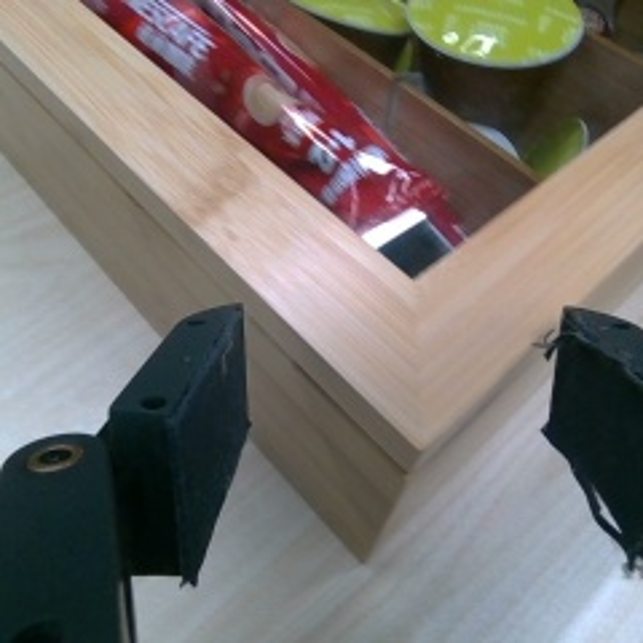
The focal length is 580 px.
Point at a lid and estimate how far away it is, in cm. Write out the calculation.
Location: (513, 33)
Endpoints: (416, 33), (582, 33)
Size in pixels = 582 - 416 = 166 px
Physical size ~ 5.0 cm
Distance = focal length * physical size / size in pixels = 580 * 5.0 / 166 = 17.5 cm
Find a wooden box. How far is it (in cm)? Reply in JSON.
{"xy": [387, 349], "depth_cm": 10.1}
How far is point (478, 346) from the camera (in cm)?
10.3
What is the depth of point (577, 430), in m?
0.09
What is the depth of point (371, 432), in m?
0.10
